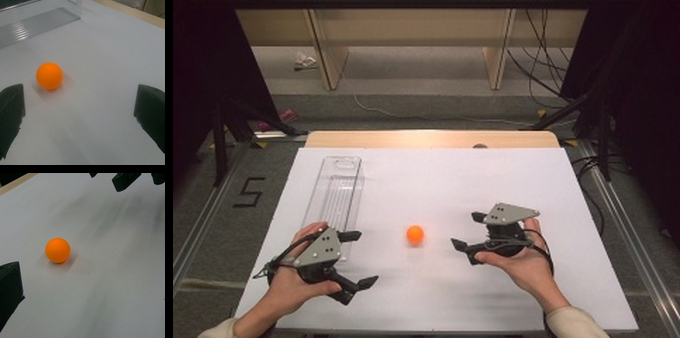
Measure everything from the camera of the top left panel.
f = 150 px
**Question:** The ball located at [49, 75] from the tray located at [20, 20], distance? Round it.
**Answer:** Roughly 17 centimeters

**Question:** Camera distance of the ball located at [49, 75]? Round it.
**Answer:** Roughly 21 centimeters

**Question:** How wide must the gripper open to fit around the ball located at [49, 75]? Round it.
**Answer:** Roughly 4 centimeters

**Question:** Work out how far the tray located at [20, 20] is from the camera's viewpoint. Round it.
**Answer:** Roughly 31 centimeters

